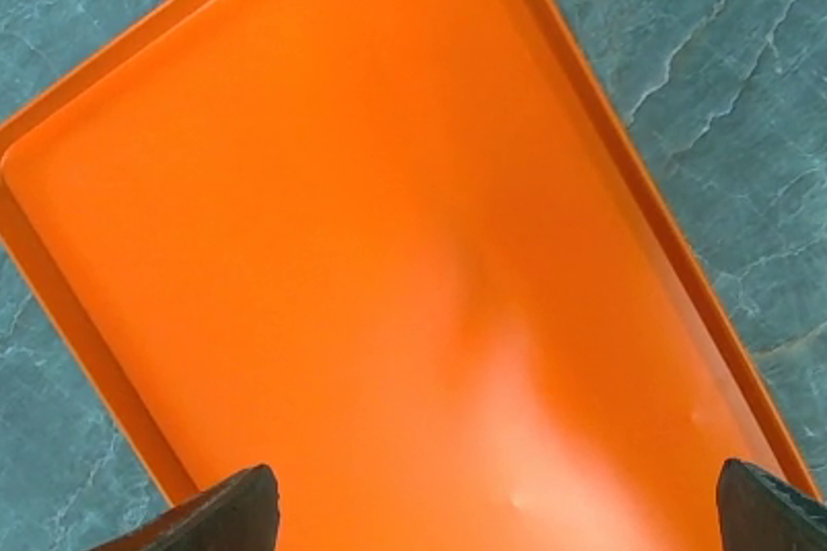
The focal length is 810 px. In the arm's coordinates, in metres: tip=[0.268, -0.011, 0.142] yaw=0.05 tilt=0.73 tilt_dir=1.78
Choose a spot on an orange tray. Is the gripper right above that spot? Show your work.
Orange tray: pixel (340, 225)
Spot straight below the gripper: (556, 376)
Gap right in the image ≈ -0.075 m
Gap up in the image ≈ 0.052 m
Image right, in the arm's axes = (cos(yaw), sin(yaw)) = (cos(0.05), sin(0.05)) = (0.999, 0.050)
Image up, in the arm's axes = (-sin(yaw), cos(yaw)) = (-0.050, 0.999)
Move = gap right × image right + gap up × image up = -0.075 × (0.999, 0.050) + 0.052 × (-0.050, 0.999) = (-0.078, 0.048) m
Target = tip + move = (0.268, -0.011) + (-0.078, 0.048) = (0.190, 0.037) m
Distance to move = √((-0.078)² + 0.048²) = 0.092 m
Lined up (within 0.02 m)? 0.092 ≥ 0.02, so no
